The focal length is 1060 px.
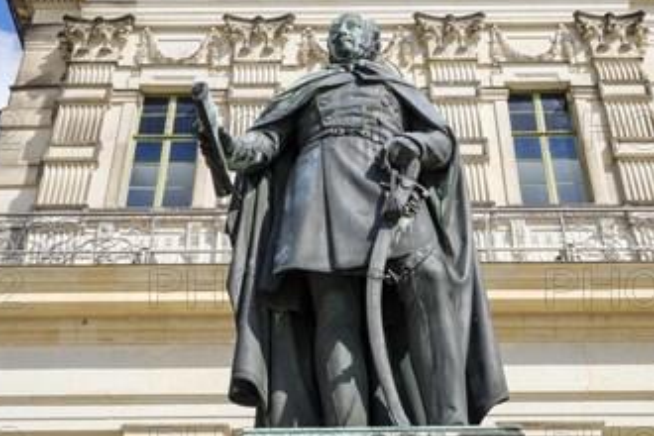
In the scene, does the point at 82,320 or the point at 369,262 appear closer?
the point at 369,262

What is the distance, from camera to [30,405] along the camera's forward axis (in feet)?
41.2

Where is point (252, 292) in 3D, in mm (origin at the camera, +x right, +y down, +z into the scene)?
(-359, 358, 5133)

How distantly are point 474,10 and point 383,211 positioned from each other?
1415cm

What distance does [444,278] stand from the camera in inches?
199

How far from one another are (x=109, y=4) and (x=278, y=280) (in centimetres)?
1481

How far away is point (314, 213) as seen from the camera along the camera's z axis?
16.9ft

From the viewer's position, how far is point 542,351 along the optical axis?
12849 millimetres

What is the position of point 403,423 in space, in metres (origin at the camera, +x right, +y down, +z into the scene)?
(0.33, 0.88, 4.58)

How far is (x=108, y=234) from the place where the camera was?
1491 cm

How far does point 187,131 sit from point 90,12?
3.23 meters

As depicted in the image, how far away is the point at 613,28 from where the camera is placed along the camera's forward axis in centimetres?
1788

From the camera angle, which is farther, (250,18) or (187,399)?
(250,18)

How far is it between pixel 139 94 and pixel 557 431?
9.20 m

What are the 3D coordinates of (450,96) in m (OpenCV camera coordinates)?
(2.00, -1.97, 17.00)

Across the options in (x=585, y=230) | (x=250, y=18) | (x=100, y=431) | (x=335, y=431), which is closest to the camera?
(x=335, y=431)

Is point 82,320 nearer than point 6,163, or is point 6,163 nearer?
point 82,320

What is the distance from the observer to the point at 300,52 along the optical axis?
58.9 feet

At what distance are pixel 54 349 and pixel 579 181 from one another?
8329mm

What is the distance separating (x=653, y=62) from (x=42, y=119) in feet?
34.3

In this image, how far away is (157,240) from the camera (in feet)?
48.9

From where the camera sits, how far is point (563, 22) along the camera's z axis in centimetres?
1836

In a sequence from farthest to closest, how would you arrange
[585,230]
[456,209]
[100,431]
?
[585,230]
[100,431]
[456,209]
